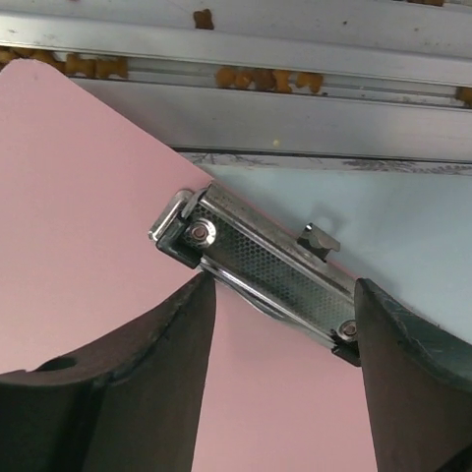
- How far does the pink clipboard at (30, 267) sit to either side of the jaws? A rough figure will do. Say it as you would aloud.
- left nine centimetres
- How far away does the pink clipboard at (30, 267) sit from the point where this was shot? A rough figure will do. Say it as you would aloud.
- fourteen centimetres
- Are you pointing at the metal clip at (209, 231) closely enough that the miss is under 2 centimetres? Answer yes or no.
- no
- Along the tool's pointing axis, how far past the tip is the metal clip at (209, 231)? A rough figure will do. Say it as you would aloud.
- one centimetre
